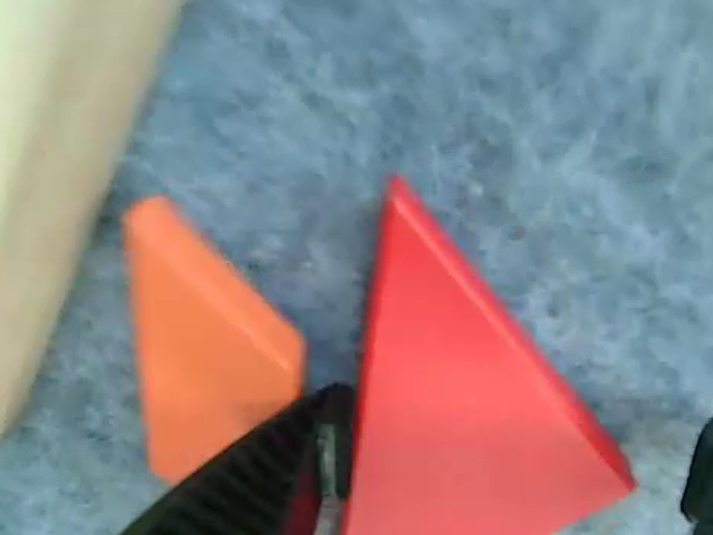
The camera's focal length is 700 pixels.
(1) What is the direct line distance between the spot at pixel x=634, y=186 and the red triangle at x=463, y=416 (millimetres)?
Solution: 44 millimetres
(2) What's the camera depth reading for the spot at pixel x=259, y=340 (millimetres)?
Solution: 108 millimetres
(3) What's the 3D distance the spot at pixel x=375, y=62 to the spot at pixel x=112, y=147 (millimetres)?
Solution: 39 millimetres
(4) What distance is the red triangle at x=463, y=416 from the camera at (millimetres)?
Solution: 109 millimetres
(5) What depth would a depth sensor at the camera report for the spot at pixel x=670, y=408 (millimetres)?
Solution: 116 millimetres
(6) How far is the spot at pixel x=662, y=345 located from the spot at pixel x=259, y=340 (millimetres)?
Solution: 65 millimetres
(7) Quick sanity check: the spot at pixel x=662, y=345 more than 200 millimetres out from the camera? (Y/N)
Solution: N
